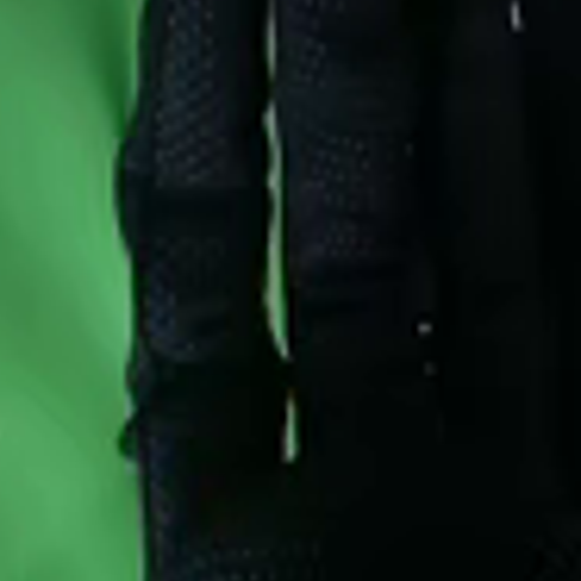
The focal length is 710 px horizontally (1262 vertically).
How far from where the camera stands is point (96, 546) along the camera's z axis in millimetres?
1378

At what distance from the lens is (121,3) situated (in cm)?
126.5

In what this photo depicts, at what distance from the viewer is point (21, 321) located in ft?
4.14

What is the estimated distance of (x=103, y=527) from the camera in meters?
1.38
